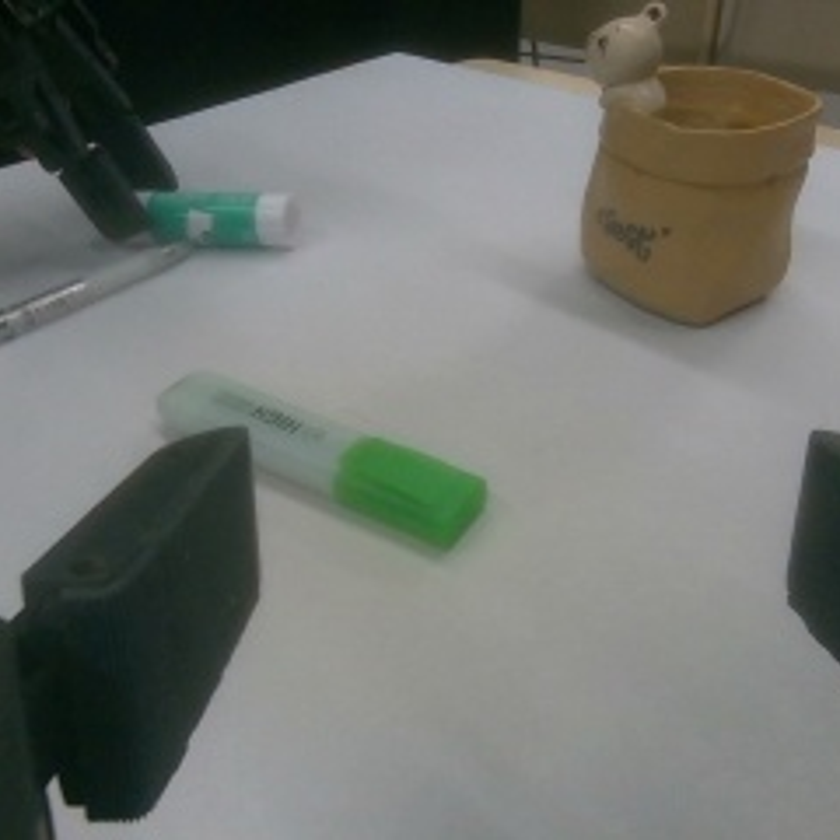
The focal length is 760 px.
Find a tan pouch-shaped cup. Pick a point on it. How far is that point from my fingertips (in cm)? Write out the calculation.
Where the fingertips would meet: at (513, 478), depth: about 11.2 cm
Tan pouch-shaped cup: at (698, 166), depth: about 25.9 cm
Forward = object depth - fingertip depth = 25.9 - 11.2 = 14.7 cm
Right of the fingertips: about 7.5 cm
Down from the fingertips: about -9.6 cm
Straight-line distance = sqrt(forward^2 + right^2 + down^2) = sqrt(14.7^2 + 7.5^2 + (-9.6)^2) = 19.1 cm
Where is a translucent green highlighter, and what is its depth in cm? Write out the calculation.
Location: (369, 474)
Opposite edges: (307, 483), (332, 425)
Size in the image = sqrt((332 - 307)^2 + (483 - 425)^2) = 63 px
Actual size: about 2.0 cm
Depth = focal length * actual size / size in the image = 760 * 2.0 / 63 = 24.1 cm
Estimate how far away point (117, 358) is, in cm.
30.3
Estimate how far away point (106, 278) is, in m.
0.34
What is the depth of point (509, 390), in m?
0.28
